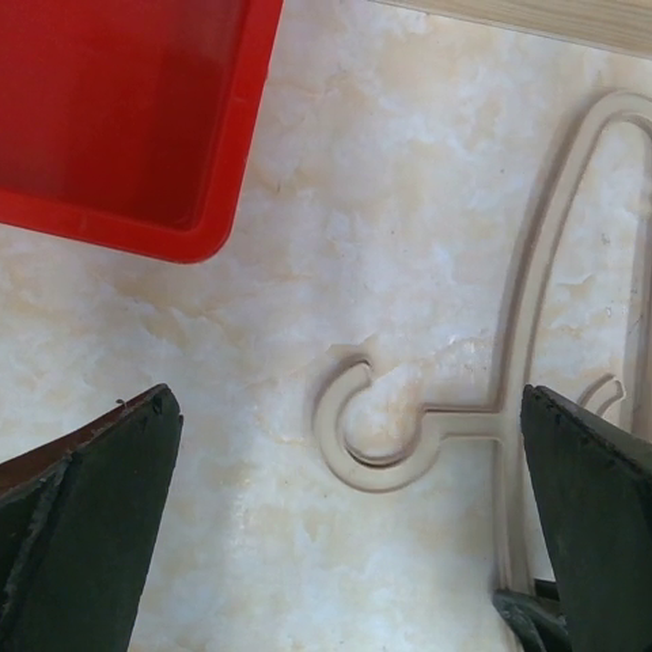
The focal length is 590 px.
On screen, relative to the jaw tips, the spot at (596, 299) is higher.
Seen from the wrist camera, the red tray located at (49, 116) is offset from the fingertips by 156 mm to the left.
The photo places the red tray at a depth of 303 mm.
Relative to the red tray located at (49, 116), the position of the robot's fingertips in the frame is lower.
